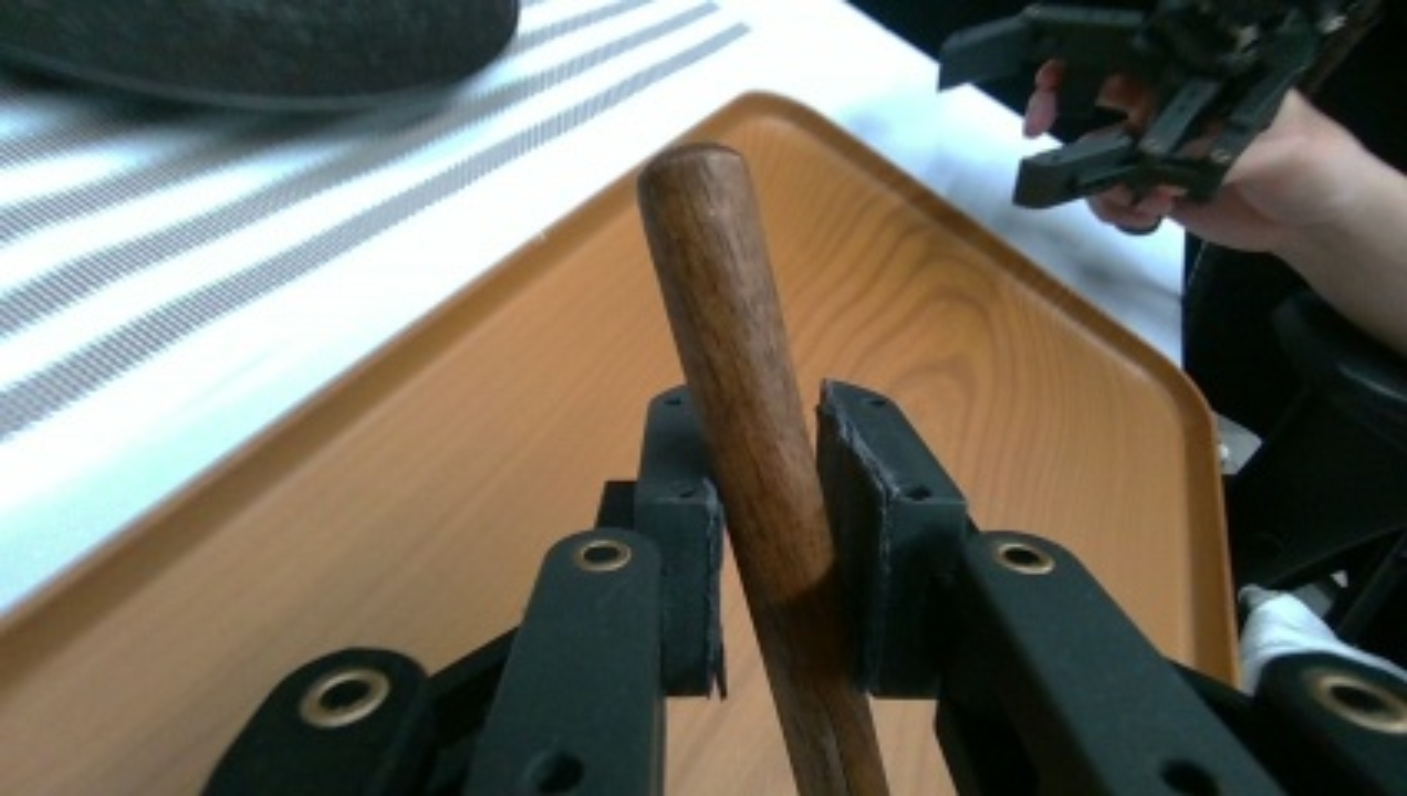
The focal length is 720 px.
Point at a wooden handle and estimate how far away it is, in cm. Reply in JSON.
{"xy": [701, 217], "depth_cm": 7.3}
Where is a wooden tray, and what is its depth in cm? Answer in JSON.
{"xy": [370, 532], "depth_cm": 16.4}
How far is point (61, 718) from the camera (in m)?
0.125
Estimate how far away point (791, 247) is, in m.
0.298
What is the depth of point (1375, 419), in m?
0.363
